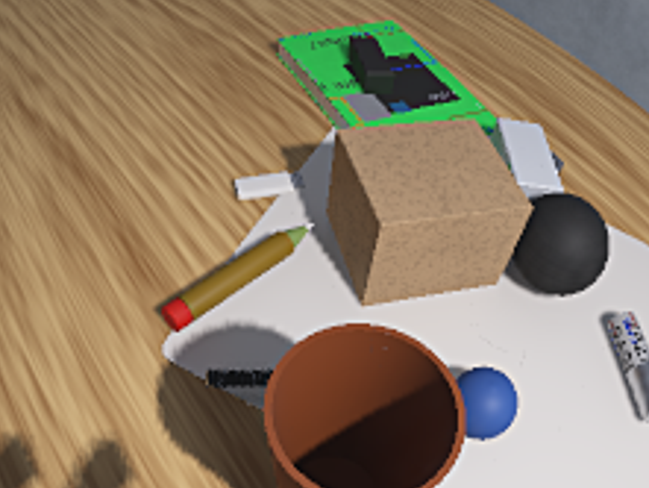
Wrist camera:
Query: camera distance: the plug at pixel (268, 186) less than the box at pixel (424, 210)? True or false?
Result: false
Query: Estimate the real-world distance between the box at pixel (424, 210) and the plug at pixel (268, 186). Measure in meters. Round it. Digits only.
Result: 0.14
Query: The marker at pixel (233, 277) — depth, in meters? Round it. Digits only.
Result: 0.37
